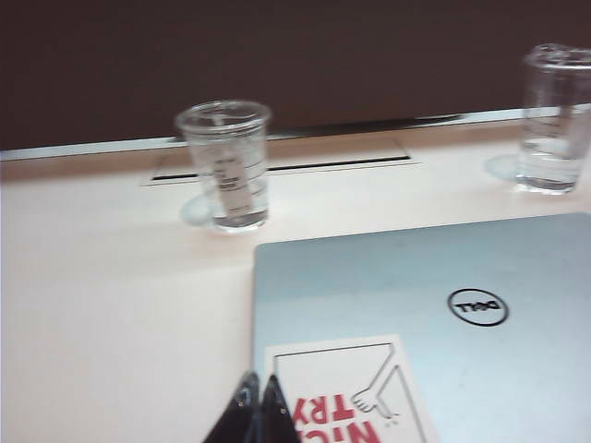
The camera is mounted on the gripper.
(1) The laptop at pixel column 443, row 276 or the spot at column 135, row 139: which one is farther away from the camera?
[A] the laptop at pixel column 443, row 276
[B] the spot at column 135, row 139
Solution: B
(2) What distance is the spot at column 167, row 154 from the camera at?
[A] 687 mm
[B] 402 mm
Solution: A
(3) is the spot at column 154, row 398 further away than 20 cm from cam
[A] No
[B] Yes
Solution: B
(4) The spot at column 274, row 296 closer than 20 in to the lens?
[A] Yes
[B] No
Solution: A
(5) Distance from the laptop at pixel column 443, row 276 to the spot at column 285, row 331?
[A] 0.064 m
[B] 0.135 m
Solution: B
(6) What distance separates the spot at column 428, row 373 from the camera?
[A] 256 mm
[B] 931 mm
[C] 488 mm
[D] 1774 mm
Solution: A
